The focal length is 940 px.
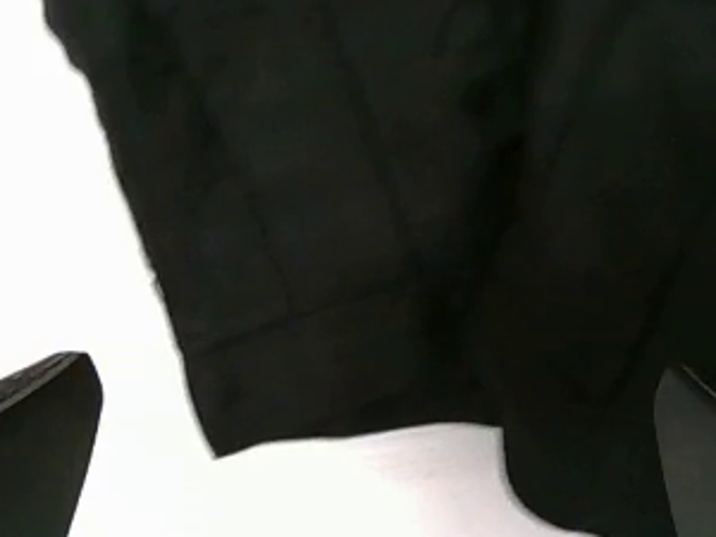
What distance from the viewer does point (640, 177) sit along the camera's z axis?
8.78 inches

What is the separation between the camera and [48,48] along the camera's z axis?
10.57 inches

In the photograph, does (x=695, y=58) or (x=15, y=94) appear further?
(x=15, y=94)

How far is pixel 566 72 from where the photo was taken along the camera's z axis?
0.708 feet

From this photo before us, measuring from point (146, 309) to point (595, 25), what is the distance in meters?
0.160

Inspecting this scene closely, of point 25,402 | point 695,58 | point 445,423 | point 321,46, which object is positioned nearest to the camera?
point 25,402

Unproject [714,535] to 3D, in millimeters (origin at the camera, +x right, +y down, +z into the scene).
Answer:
(47, 35, 120)

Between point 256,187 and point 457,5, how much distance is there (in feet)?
0.249

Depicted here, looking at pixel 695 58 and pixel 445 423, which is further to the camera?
pixel 445 423

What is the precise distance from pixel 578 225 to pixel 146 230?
0.127 metres

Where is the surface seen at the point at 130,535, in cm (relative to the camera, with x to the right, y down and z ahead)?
(-7.8, 9.2, 32.5)

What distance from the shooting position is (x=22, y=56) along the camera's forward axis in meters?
0.270

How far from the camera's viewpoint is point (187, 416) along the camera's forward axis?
30.4 centimetres

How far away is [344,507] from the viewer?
307 millimetres

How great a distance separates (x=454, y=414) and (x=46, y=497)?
168 millimetres

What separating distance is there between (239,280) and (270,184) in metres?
0.032

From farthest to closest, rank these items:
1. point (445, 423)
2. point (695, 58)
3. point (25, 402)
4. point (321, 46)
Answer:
point (445, 423)
point (321, 46)
point (695, 58)
point (25, 402)

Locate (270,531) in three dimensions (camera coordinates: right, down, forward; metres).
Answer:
(-0.029, 0.088, 0.315)

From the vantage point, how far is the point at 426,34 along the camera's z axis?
0.810 feet

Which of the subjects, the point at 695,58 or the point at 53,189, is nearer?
the point at 695,58

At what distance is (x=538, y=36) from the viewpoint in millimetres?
226

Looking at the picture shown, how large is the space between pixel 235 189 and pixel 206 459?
0.094 meters

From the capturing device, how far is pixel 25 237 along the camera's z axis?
0.953 feet
